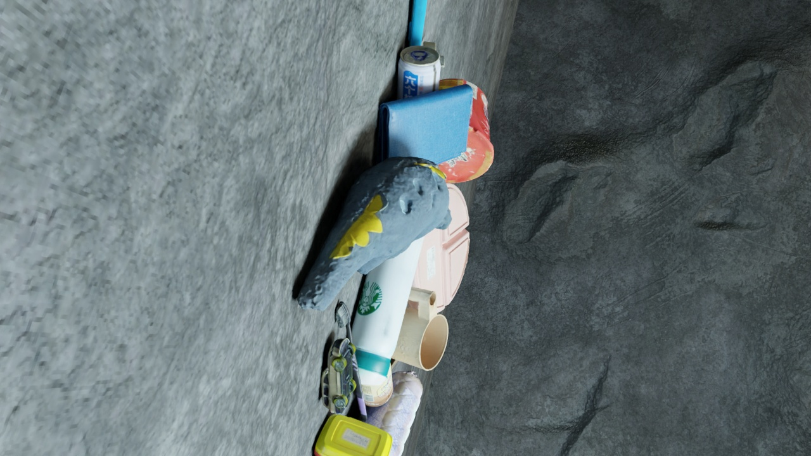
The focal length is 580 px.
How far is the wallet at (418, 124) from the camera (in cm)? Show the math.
Opposite edges: (378, 124), (469, 124)
True span across the view ≈ 11.5 cm
Span in the image = 469 - 378 = 91 px
Depth = focal length · true span / span in the image = 580 · 11.5 / 91 = 73.3 cm
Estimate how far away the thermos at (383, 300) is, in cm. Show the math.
Opposite edges: (414, 241), (378, 378)
True span across the view ≈ 19.4 cm
Span in the image = √((414 - 378)² + (378 - 241)²) = 142 px
Depth = focal length · true span / span in the image = 580 · 19.4 / 142 = 79.2 cm
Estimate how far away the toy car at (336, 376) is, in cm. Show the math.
Opposite edges: (340, 338), (337, 413)
True span across the view ≈ 8.9 cm
Span in the image = √((340 - 337)² + (413 - 338)²) = 75 px
Depth = focal length · true span / span in the image = 580 · 8.9 / 75 = 68.8 cm
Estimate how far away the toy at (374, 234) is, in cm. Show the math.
Opposite edges: (297, 297), (448, 195)
True span across the view ≈ 20.8 cm
Span in the image = √((448 - 297)² + (297 - 195)²) = 182 px
Depth = focal length · true span / span in the image = 580 · 20.8 / 182 = 66.3 cm
